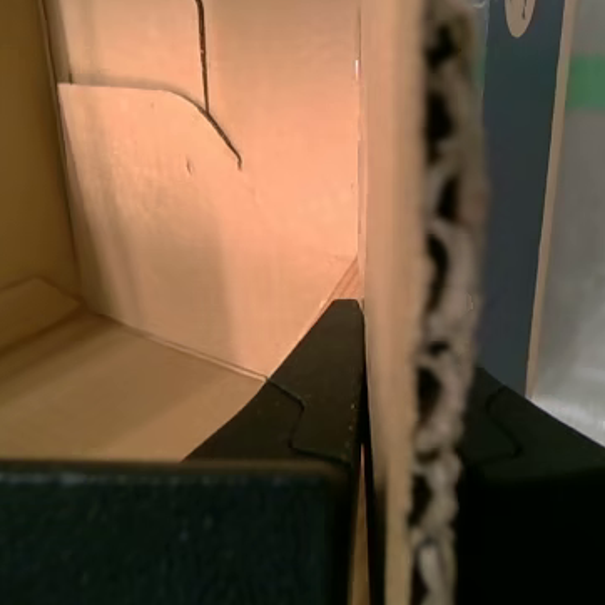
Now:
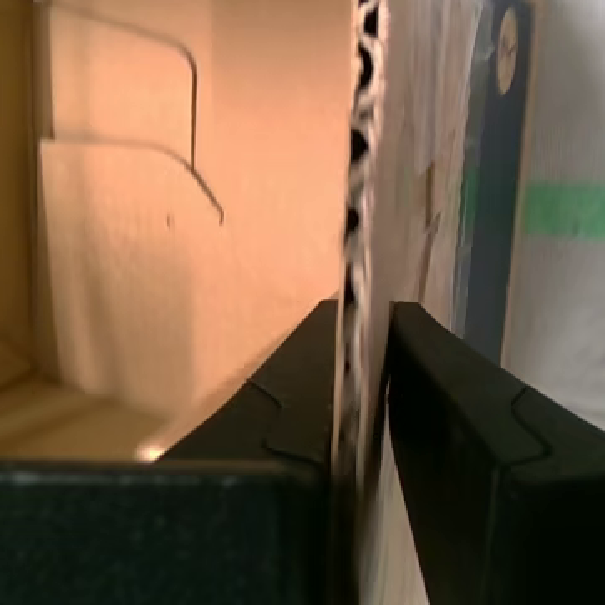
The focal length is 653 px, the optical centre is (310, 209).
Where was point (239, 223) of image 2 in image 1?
[258, 167]
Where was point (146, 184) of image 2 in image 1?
[163, 127]
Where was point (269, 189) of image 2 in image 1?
[286, 132]
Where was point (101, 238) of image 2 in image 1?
[127, 182]
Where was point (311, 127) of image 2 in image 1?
[324, 64]
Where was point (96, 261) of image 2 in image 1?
[125, 205]
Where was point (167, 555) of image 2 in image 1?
on the gripper
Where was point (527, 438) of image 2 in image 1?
on the gripper
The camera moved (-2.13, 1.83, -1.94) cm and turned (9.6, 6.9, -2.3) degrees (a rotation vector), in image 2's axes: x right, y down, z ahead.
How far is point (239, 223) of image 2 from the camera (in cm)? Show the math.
Match in image 1: (258, 167)
Lens distortion: small
Corrected for the turn = (258, 167) rotated by (-9.6, -6.9, 2.3) degrees = (177, 273)
Parallax in x = 177 - 239 = -62 px
Pixels from centre = 177 - 310 = -133 px
Depth = (focal length * move right - pixels from centre * move ahead) / parallax = (653 * (-2.13) - (-133) * (-1.94)) / (-62) = (-1390.89 - 258.02) / (-62) = -1648.91 / (-62) = 26.6 cm
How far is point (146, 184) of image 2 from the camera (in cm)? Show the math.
Match in image 1: (163, 127)
Lens distortion: small
Corrected for the turn = (163, 127) rotated by (-9.6, -6.9, 2.3) degrees = (80, 228)
Parallax in x = 80 - 146 = -66 px
Pixels from centre = 80 - 310 = -230 px
Depth = (focal length * move right - pixels from centre * move ahead) / parallax = (653 * (-2.13) - (-230) * (-1.94)) / (-66) = (-1390.89 - 446.2) / (-66) = -1837.09 / (-66) = 27.8 cm
